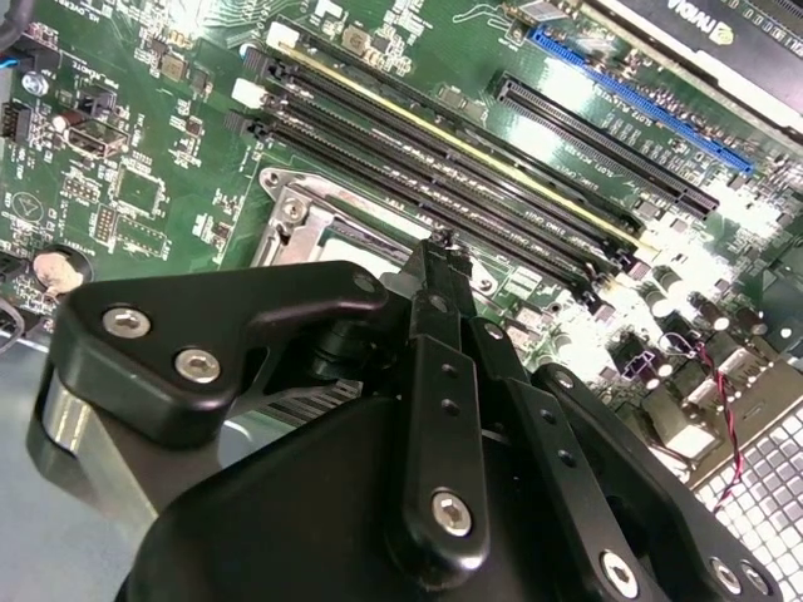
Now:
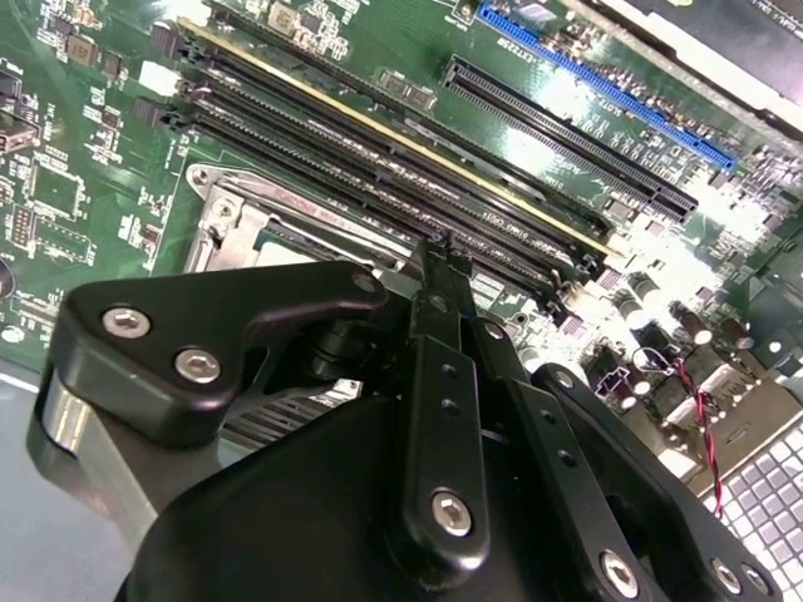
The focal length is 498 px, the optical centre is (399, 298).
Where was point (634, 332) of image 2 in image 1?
[658, 320]
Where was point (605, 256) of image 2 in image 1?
[635, 250]
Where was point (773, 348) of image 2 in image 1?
[784, 333]
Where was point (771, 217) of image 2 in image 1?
[783, 216]
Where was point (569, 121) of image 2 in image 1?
[605, 129]
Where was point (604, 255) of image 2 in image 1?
[635, 249]
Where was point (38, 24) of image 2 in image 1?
[136, 45]
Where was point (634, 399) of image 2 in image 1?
[657, 381]
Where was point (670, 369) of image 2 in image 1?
[692, 352]
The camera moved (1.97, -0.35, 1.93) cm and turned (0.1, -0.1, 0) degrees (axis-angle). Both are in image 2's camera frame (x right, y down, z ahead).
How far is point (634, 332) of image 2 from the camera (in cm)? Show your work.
In image 1: (658, 320)
Lens distortion: small
With the camera's turn undone = (658, 320) rotated by (-0.1, 0.1, 0) degrees = (659, 321)
Parallax in x = 659 - 634 = 25 px
Pixels from centre = 659 - 399 = 260 px
Depth = (focal length * move right - pixels from centre * move ahead) / parallax = (498 * 1.97 - 260 * 1.93) / 25 = (981.06 - 501.8) / 25 = 479.26 / 25 = 19.2 cm
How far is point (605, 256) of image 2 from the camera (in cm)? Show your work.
In image 1: (635, 250)
Lens distortion: small
With the camera's turn undone = (635, 250) rotated by (-0.1, 0.1, 0) degrees = (636, 251)
Parallax in x = 636 - 605 = 31 px
Pixels from centre = 636 - 399 = 237 px
Depth = (focal length * move right - pixels from centre * move ahead) / parallax = (498 * 1.97 - 237 * 1.93) / 31 = (981.06 - 457.41) / 31 = 523.65 / 31 = 16.9 cm
